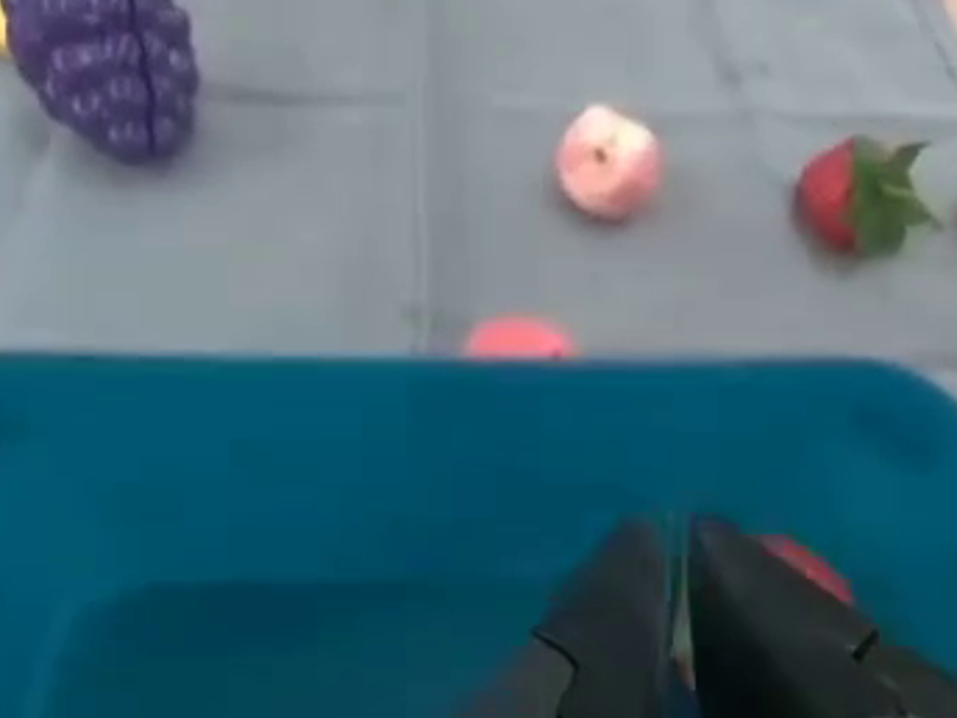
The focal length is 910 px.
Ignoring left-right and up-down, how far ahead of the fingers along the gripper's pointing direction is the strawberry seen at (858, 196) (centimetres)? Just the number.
17.7
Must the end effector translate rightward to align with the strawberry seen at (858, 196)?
Yes
